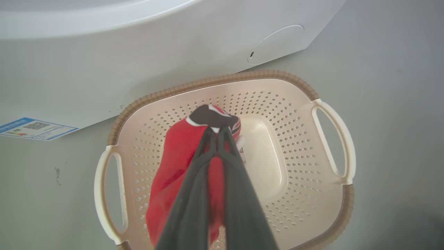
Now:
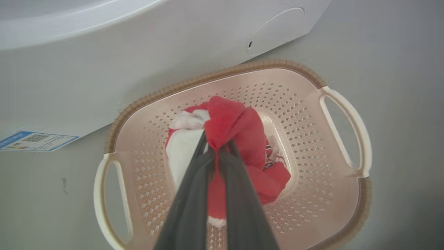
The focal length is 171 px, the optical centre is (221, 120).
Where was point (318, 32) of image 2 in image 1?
[316, 48]
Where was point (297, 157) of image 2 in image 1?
[287, 164]
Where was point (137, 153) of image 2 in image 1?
[136, 148]
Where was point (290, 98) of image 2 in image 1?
[285, 108]
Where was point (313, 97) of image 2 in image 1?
[306, 108]
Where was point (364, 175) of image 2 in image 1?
[348, 182]
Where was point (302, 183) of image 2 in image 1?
[291, 188]
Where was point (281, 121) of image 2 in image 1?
[275, 129]
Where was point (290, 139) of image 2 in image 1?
[283, 146]
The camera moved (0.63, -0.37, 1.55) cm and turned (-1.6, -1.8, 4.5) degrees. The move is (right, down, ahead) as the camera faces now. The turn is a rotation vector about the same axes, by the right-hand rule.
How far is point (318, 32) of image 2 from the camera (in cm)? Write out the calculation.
Match in image 1: (316, 48)
Lens distortion: small
Corrected for the turn = (316, 48) rotated by (1.6, 1.8, -4.5) degrees = (318, 33)
Parallax in y = 33 - 32 = 1 px, too small to triangulate
Depth ≈ 42.0 cm
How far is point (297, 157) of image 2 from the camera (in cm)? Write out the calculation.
Match in image 1: (287, 164)
Lens distortion: small
Corrected for the turn = (287, 164) rotated by (1.6, 1.8, -4.5) degrees = (296, 154)
Parallax in y = 154 - 157 = -3 px, too small to triangulate
Depth ≈ 32.0 cm
